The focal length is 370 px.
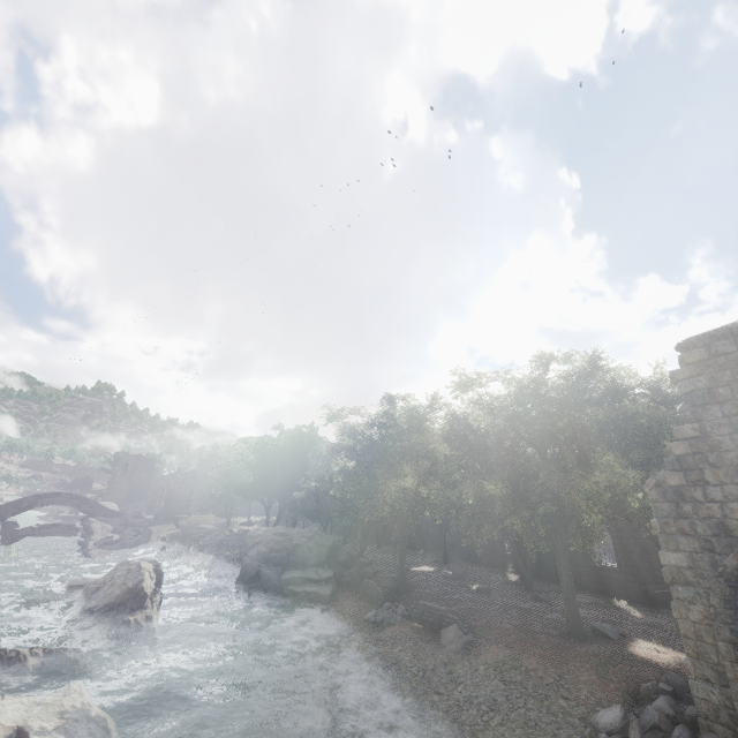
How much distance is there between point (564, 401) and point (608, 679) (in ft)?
32.3

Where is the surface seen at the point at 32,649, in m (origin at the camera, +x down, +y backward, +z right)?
(10.32, -13.56, -12.35)

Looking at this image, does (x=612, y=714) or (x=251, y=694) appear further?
(x=251, y=694)

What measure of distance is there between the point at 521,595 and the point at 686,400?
16697 millimetres

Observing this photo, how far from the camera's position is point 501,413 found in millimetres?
16234

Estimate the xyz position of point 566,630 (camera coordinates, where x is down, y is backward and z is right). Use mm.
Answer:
(11308, -15977, 8562)

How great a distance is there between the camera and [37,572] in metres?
29.9

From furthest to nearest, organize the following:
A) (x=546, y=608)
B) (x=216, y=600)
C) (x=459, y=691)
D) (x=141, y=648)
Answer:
(x=216, y=600) → (x=546, y=608) → (x=141, y=648) → (x=459, y=691)

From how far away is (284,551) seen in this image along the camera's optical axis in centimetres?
2698

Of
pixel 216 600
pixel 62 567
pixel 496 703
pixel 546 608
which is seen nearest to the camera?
pixel 496 703

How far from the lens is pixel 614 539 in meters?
24.5

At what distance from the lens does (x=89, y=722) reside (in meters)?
10.6

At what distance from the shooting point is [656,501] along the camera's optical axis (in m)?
10.8

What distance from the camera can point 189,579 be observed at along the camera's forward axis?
2822 centimetres

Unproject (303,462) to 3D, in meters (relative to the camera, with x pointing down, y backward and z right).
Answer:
(10.27, -40.31, -7.12)

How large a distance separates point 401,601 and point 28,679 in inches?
630

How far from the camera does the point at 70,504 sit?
165 ft

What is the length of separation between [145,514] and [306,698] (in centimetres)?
6734

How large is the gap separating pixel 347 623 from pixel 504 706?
948cm

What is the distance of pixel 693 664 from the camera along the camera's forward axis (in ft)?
30.9

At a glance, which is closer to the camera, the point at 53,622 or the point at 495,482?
the point at 495,482

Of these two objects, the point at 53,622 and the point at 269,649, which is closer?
the point at 269,649

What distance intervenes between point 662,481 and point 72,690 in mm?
19117
